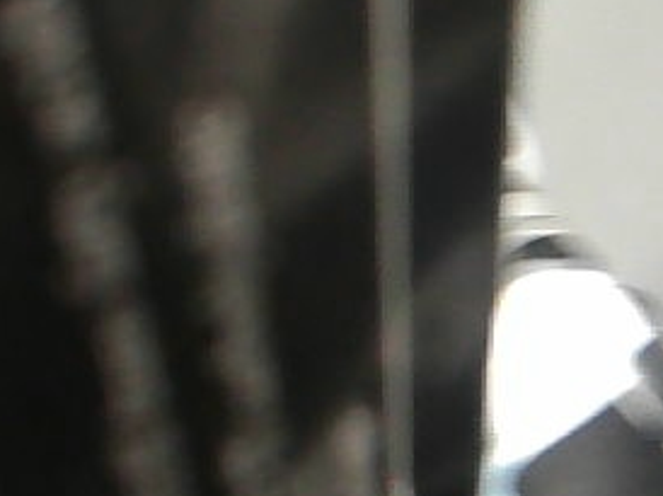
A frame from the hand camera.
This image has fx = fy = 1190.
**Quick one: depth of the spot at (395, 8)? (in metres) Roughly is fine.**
0.05 metres

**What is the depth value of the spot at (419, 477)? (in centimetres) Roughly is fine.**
6 centimetres

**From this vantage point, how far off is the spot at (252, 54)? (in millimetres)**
44 millimetres

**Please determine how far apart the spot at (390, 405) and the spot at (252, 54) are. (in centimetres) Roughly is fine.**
2 centimetres

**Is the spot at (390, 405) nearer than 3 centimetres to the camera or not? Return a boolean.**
false

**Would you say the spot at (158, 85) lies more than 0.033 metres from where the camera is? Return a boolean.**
true

